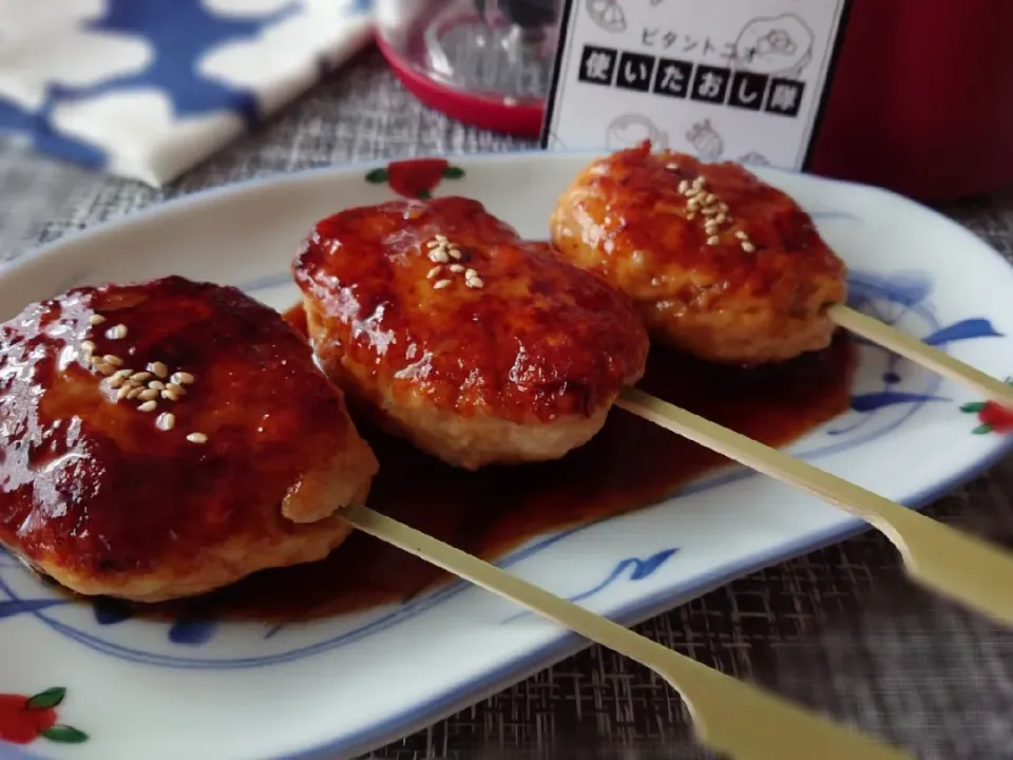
* **the grilled chicken meatball at [464, 330] distance from viewpoint:** 27.7 cm.
* **distance from pixel [349, 601] to the grilled chicken meatball at [464, 330]:** 5.7 cm.
* **distance from pixel [137, 471] to pixel [683, 117]:** 19.0 cm.
* **pixel [137, 471] z distance from camera:** 25.1 cm.
* **camera range to pixel [303, 614]:** 26.3 cm.
